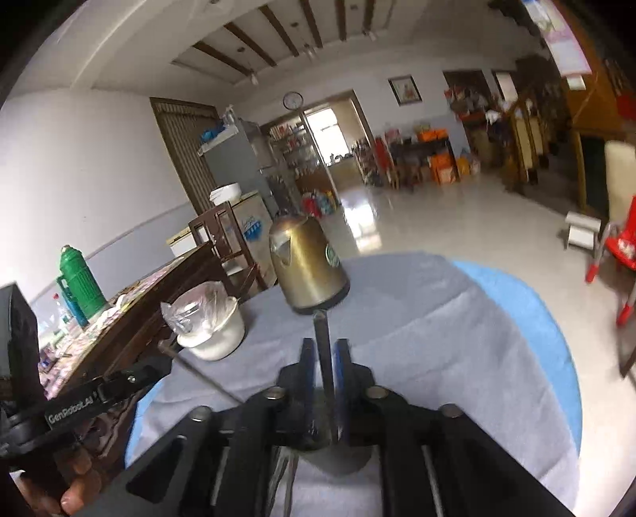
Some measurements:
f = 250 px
Operator: Please compare the brass kettle and the grey cloth and say which is nearer to the camera.
A: the grey cloth
B: the brass kettle
Robot: A
Operator: how wide the brass kettle is?
A: 5.5 in
B: 8.5 in
Robot: A
Operator: How long do you think the brass kettle is?
A: 8.8 in
B: 5.3 in
Robot: A
Operator: What's the range from the camera to the white bowl seen at x=230, y=193?
A: 84.1 in
B: 51.5 in
C: 31.5 in
Robot: A
Operator: how far is it the white bowl seen at x=230, y=193 to the grey cloth seen at x=433, y=340
A: 170.2 in
B: 47.0 in
C: 323.9 in
D: 89.5 in
Robot: D
